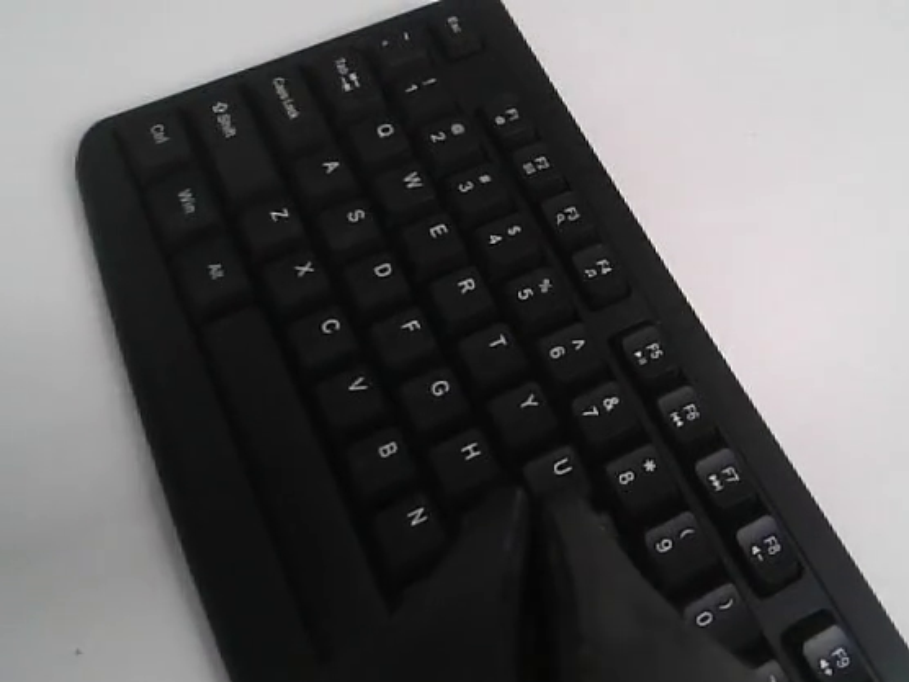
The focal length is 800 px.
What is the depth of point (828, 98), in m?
0.287
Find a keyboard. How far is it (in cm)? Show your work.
Pixel: (394, 303)
Edge pixels: (223, 654), (713, 345)
Apparent size = √((713 − 223)² + (654 − 345)²) = 579 px
Physical size ≈ 14.7 cm
Depth = focal length × physical size / apparent size = 800 × 14.7 / 579 = 20.3 cm
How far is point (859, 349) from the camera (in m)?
0.251
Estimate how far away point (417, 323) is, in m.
0.218
